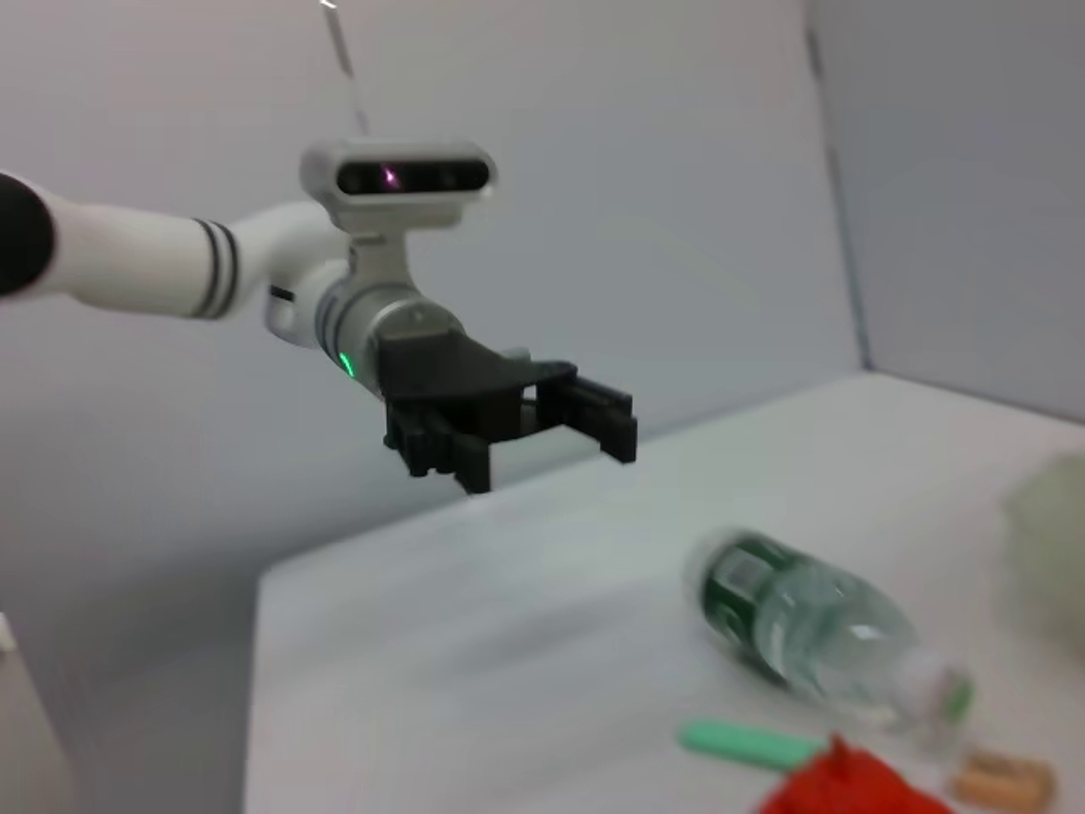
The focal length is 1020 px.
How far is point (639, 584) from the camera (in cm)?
67.2
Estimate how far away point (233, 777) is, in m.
0.958
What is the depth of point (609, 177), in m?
0.908
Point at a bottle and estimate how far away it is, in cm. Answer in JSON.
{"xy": [804, 618], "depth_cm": 47.9}
